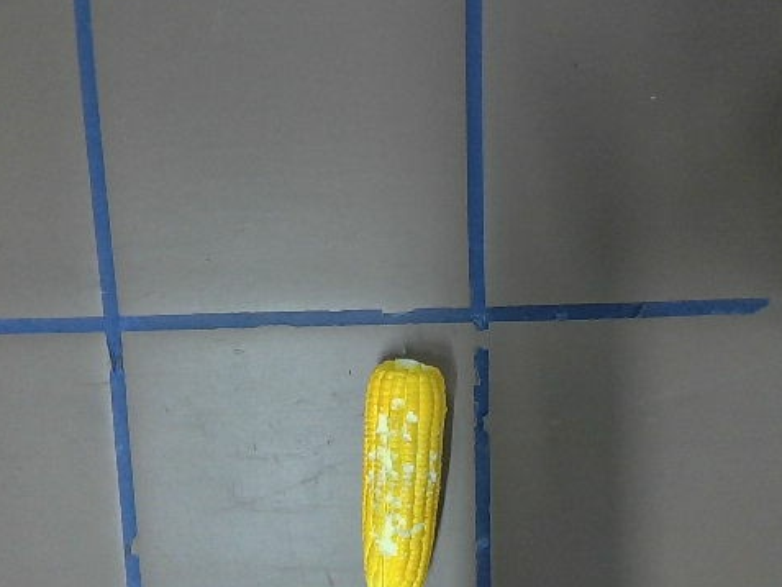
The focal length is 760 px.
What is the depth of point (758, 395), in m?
0.487
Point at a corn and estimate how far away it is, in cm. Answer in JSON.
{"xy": [407, 389], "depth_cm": 44.9}
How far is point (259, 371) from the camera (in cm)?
49.0
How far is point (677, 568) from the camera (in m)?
0.507
